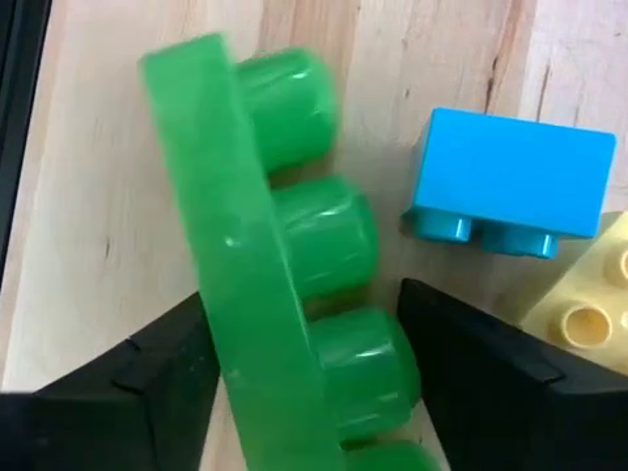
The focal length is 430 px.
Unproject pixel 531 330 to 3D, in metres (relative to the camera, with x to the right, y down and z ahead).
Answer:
(0.044, 0.019, 0.090)

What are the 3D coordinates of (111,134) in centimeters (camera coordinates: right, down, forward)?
(-6.0, -3.0, 12.1)

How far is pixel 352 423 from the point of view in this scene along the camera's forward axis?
0.088 m

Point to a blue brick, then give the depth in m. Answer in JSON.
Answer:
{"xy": [513, 177], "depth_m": 0.078}

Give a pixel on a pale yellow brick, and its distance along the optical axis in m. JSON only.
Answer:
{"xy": [610, 301], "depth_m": 0.086}

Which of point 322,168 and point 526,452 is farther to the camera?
point 322,168

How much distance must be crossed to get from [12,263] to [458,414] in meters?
0.130

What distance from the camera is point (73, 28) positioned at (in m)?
0.123

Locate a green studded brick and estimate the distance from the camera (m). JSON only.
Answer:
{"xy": [283, 301], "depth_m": 0.080}

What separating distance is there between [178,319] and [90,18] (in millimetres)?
100

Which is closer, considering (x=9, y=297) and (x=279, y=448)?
(x=279, y=448)

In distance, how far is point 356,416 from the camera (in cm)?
8.7

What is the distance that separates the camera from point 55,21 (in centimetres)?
12.4

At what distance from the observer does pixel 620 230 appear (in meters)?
0.088

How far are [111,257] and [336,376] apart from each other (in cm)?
7.5

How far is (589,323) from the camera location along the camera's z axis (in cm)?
8.6

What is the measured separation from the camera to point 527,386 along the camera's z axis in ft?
0.205

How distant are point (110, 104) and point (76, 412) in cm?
10.5

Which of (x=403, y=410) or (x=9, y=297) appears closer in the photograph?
(x=403, y=410)

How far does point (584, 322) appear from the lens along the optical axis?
0.282ft
